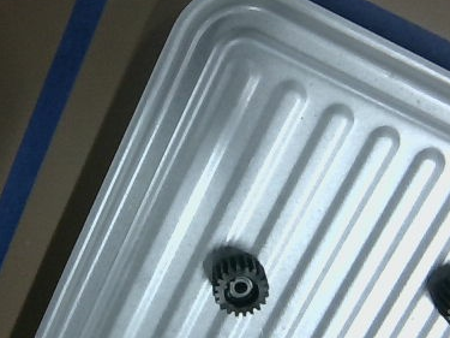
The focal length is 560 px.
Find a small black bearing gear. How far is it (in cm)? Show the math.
Position in the image: (240, 285)
Edge pixels: (232, 255), (246, 312)
Apparent size = √((246 - 232)² + (312 - 255)²) = 59 px
Actual size ≈ 2.2 cm
Depth = focal length · actual size / apparent size = 560 · 2.2 / 59 = 20.9 cm
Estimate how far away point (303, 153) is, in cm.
21.4
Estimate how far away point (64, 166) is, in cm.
21.3
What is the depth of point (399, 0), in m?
0.20
